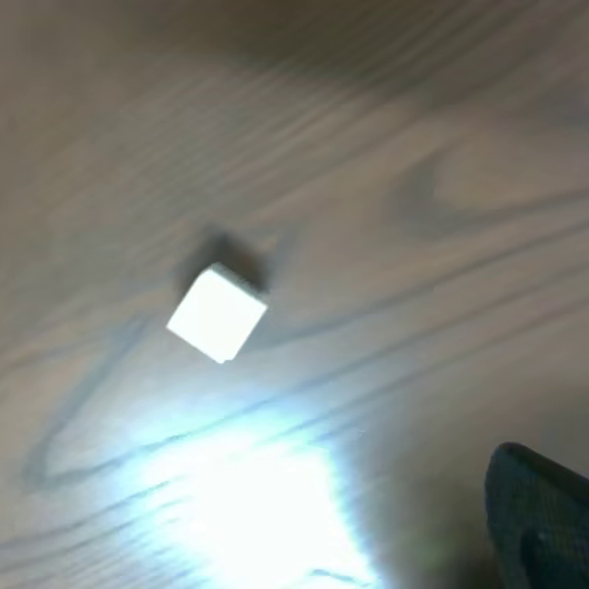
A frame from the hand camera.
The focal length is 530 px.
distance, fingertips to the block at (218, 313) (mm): 136
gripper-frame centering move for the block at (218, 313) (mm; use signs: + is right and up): [-1, -32]
